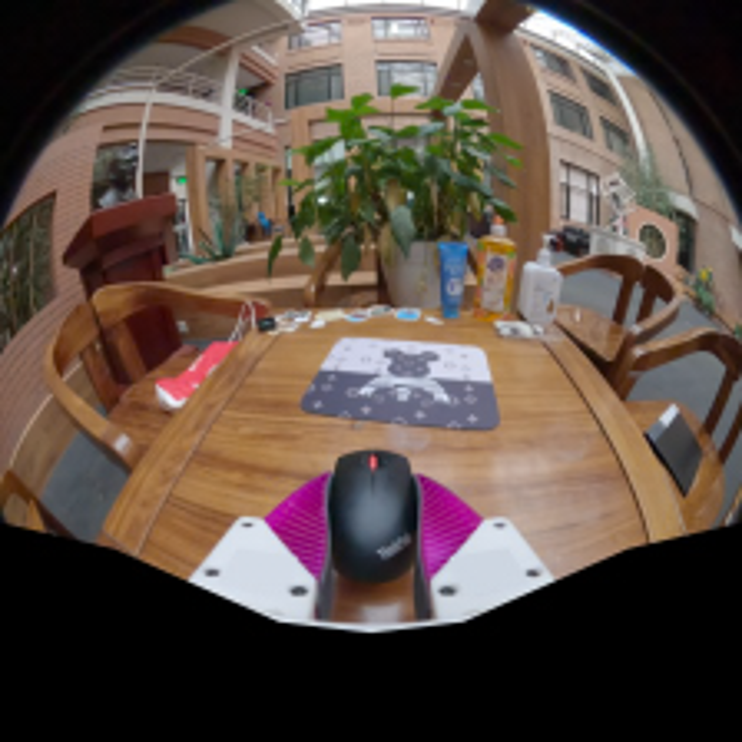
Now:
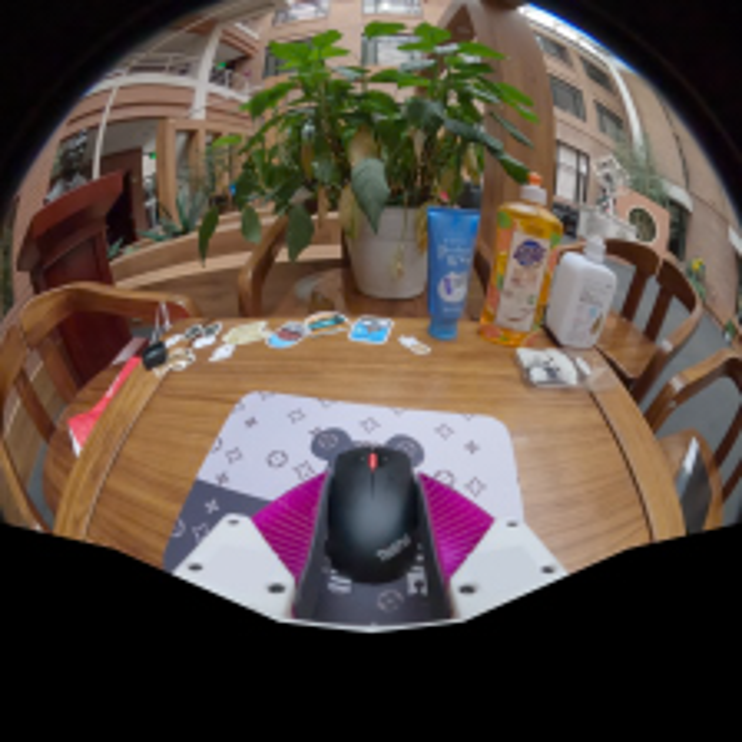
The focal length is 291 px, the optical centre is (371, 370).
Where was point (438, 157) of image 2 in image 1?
[450, 200]
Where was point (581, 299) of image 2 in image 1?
[535, 290]
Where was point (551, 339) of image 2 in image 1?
[520, 317]
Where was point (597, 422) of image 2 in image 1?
[545, 354]
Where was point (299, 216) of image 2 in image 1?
[351, 246]
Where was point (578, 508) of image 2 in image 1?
[526, 383]
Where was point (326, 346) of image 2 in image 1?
[381, 323]
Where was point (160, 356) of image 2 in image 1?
[271, 325]
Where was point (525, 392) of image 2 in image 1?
[497, 340]
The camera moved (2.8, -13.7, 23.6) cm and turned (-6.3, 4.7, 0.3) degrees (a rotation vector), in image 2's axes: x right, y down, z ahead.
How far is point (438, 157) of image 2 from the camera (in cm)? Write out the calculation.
In image 1: (450, 200)
Lens distortion: too large to triangulate
Estimated depth ≈ 57.9 cm
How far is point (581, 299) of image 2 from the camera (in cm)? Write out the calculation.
In image 1: (535, 290)
Lens distortion: too large to triangulate
Estimated depth ≈ 29.9 cm
